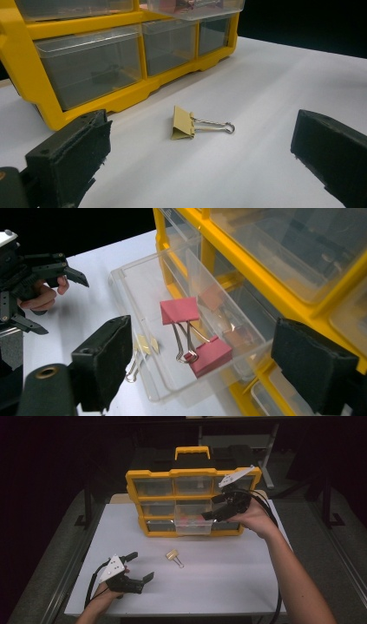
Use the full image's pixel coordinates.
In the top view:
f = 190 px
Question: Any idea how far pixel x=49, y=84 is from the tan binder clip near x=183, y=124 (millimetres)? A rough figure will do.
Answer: 144 millimeters

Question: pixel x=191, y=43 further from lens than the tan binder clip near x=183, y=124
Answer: Yes

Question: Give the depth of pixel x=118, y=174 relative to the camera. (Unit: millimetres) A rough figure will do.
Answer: 181 millimeters

